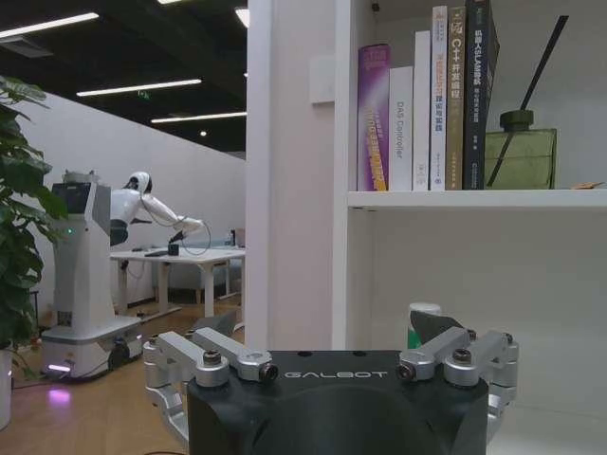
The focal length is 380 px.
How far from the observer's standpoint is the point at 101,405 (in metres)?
2.028

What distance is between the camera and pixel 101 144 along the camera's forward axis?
12.492ft

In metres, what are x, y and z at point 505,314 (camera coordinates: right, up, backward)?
(0.339, -0.137, -0.616)

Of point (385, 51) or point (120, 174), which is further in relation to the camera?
point (120, 174)

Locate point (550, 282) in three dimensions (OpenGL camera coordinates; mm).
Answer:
(400, -81, -595)

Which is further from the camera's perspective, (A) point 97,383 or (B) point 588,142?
(A) point 97,383

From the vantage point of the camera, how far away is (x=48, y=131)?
335.6 cm

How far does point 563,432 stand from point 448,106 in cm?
50.6

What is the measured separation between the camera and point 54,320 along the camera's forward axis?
2364 mm

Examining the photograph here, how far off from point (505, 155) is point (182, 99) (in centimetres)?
707.0

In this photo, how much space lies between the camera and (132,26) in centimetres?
458.6

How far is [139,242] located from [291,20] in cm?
375.8

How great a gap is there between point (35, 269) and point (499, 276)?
202.8cm

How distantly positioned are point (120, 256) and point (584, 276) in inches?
124.07

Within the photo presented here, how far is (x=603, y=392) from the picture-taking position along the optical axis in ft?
1.899

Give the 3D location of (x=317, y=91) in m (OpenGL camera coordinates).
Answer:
(0.027, 0.269, -0.709)

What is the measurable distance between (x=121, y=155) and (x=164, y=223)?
5.601 feet

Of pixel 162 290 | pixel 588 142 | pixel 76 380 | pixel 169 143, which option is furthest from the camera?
pixel 169 143

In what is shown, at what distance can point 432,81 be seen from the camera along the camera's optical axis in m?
0.472

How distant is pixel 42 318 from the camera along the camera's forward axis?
3.199 meters

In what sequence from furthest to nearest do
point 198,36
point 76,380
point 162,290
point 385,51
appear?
1. point 198,36
2. point 162,290
3. point 76,380
4. point 385,51

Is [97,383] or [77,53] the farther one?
[77,53]

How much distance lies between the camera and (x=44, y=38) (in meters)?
5.627
